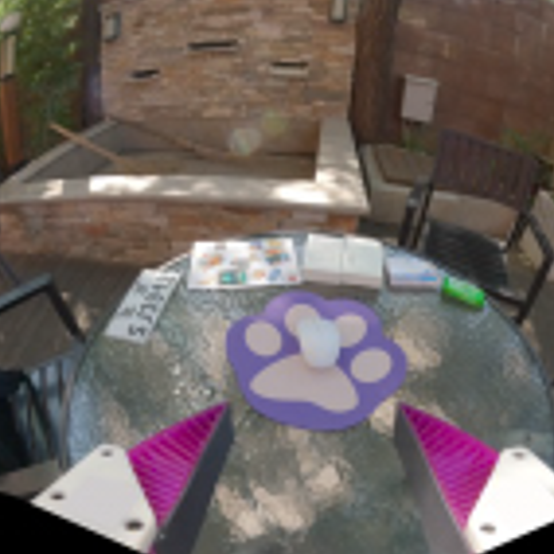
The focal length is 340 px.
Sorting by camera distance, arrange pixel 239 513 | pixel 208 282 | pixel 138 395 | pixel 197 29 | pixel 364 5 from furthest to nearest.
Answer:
pixel 197 29 → pixel 364 5 → pixel 208 282 → pixel 138 395 → pixel 239 513

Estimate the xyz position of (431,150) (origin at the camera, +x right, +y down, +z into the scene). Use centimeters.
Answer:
(155.0, -132.0, 308.0)

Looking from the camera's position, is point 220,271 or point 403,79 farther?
point 403,79

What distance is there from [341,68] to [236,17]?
42.92 inches

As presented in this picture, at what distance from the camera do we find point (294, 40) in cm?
248.8

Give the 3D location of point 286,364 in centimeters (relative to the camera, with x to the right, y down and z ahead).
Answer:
(1.3, 12.7, 48.4)

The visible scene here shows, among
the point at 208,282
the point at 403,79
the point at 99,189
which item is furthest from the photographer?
the point at 403,79

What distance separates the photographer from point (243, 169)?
2.842 meters

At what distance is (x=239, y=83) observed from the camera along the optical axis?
2812 millimetres

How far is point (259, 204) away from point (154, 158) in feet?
7.058

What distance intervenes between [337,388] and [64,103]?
366.1cm

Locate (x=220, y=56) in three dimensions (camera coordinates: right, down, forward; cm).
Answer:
(-57.7, -203.6, 265.4)

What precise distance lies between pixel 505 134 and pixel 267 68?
255.6 cm

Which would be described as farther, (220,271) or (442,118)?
(442,118)

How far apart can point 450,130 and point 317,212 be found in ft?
2.302

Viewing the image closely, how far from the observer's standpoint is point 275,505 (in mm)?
327

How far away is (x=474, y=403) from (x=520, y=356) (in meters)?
0.159

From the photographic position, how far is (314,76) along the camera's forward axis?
8.797 ft

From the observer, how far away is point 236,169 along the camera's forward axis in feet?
9.292

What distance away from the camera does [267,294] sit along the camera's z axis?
0.602 meters

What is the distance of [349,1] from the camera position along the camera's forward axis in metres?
2.170

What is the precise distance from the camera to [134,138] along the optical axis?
3.233m

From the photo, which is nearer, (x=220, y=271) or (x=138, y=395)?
(x=138, y=395)
